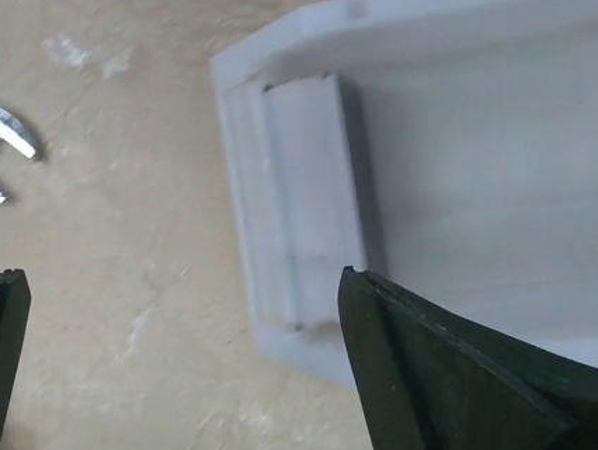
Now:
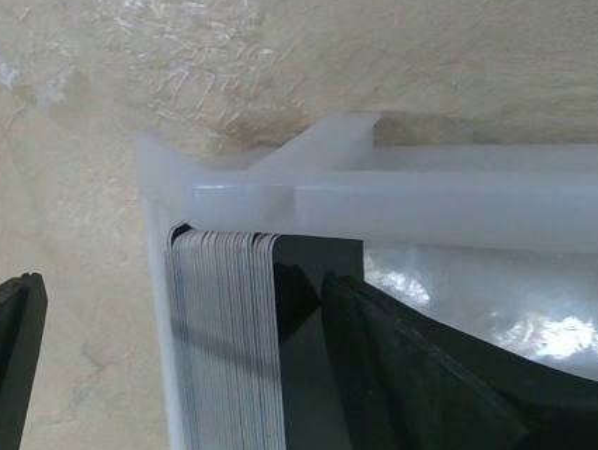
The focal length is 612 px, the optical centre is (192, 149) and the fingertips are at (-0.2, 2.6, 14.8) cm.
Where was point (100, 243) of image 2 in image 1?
[160, 179]
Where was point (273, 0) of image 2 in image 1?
out of view
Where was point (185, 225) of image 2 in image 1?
[269, 85]
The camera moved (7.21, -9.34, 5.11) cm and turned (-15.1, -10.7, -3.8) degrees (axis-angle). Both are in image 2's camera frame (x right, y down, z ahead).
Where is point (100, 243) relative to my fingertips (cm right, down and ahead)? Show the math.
In image 1: (160, 179)
Lens distortion: small
Without the rotation = (160, 179) rotated by (15.1, 10.7, 3.8) degrees = (280, 16)
Parallax in y = 16 − 243 = -227 px
Pixels from centre = 16 − 149 = -133 px
Depth = (focal length × move down − pixels from centre × move ahead) / parallax = (612 × (-9.34) − (-133) × 5.11) / (-227) = (-5716.08 − (-679.63)) / (-227) = -5036.45 / (-227) = 22.2 cm
Right of the camera = (x − centre x) × depth / focal length = (100 − 192) × 22.2 / 612 = -3.3 cm
Down from the camera = (y − centre y) × depth / focal length = (243 − 149) × 22.2 / 612 = 3.4 cm
From the fingertips = (right, down, depth) − fingertips = (-3.3, 3.4, 22.2) − (-0.2, 2.6, 14.8) = (-3.1, 0.8, 7.4) cm
Between the fingers? no
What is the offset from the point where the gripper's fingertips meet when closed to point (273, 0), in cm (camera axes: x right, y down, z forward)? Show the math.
In image 1: out of view, so can't triangulate
Depth by eye ≈ 17.8 cm
Right of the camera = (x − centre x) × depth / focal length = (273 − 192) × 17.8 / 612 = 2.4 cm
Down from the camera = (y − centre y) × depth / focal length = (0 − 149) × 17.8 / 612 = -4.3 cm
From the fingertips = (right, down, depth) − fingertips = (2.4, -4.3, 17.8) − (-0.2, 2.6, 14.8) = (2.6, -6.9, 3.0) cm
Between the fingers? no
